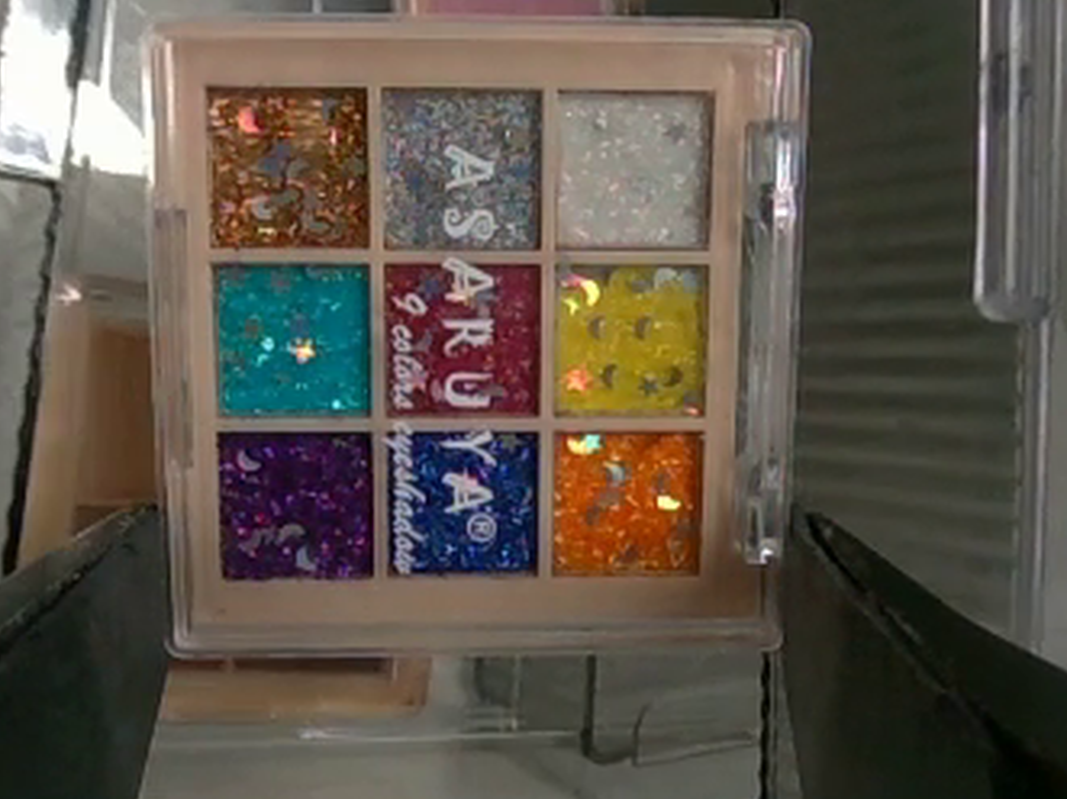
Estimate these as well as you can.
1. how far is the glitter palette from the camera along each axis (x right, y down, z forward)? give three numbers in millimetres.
-7, -7, 146
